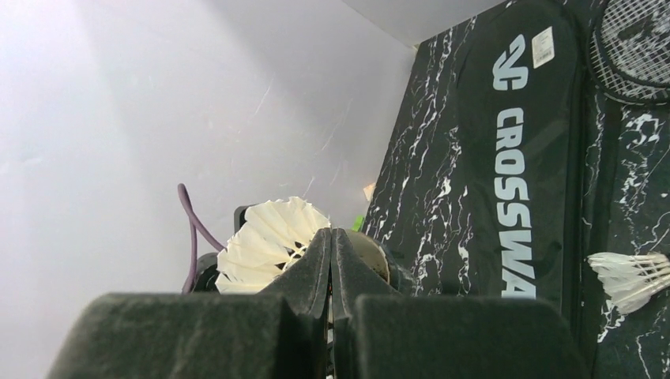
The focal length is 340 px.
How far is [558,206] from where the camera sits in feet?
1.496

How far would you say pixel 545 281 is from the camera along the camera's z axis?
1.450 ft

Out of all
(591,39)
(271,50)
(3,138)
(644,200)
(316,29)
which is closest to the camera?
(644,200)

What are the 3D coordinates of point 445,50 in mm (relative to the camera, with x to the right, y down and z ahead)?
(263, -343, 814)

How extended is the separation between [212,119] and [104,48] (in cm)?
22.9

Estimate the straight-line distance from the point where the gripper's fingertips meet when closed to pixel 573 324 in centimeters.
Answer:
39.9

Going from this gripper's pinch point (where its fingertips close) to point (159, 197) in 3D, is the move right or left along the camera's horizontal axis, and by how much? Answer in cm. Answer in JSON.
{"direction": "left", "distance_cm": 35.8}

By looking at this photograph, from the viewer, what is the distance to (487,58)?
0.669 meters

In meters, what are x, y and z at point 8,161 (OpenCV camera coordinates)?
(-0.561, -0.054, 0.579)

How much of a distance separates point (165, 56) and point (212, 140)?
0.188 metres

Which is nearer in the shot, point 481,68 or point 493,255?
point 493,255

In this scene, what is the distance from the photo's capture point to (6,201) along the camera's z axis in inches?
22.84

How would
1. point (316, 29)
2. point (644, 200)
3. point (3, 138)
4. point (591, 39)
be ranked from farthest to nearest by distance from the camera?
point (316, 29) > point (3, 138) > point (591, 39) > point (644, 200)

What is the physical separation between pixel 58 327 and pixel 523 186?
2.754 ft

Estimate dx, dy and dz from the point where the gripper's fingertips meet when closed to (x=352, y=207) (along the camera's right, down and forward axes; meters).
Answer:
(0.048, 0.018, 0.768)

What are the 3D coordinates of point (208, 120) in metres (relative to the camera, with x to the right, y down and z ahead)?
(-0.274, -0.157, 0.733)

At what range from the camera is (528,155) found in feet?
1.682

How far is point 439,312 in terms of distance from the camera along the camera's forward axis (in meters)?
0.032

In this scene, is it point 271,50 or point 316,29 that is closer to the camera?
point 271,50

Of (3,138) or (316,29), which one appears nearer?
(3,138)

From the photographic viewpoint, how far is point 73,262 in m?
0.629

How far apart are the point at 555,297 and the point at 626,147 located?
208 millimetres

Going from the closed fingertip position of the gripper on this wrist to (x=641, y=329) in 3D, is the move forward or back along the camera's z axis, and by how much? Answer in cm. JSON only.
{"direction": "forward", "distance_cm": 20.3}

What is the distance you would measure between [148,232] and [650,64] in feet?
2.791

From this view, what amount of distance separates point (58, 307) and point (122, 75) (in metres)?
0.451

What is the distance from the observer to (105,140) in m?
0.646

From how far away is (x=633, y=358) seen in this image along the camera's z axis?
35.0cm
